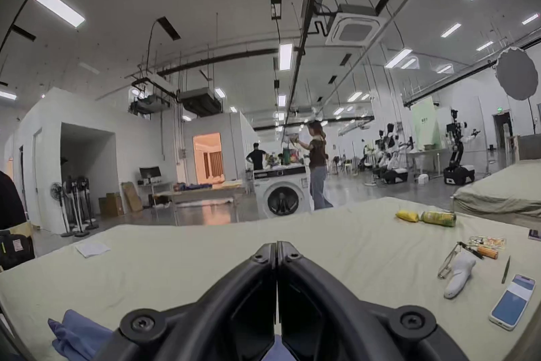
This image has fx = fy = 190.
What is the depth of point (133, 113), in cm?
497.9
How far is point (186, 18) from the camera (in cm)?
407.0
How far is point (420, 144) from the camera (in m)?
4.608
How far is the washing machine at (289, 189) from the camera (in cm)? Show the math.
Physical size ~ 59.3 cm
Edge pixels: (256, 194), (308, 187)
Size in the image = sqrt((308 - 256)**2 + (194 - 187)**2) = 52 px
Depth = focal length * physical size / size in the image = 190 * 59.3 / 52 = 216.7 cm
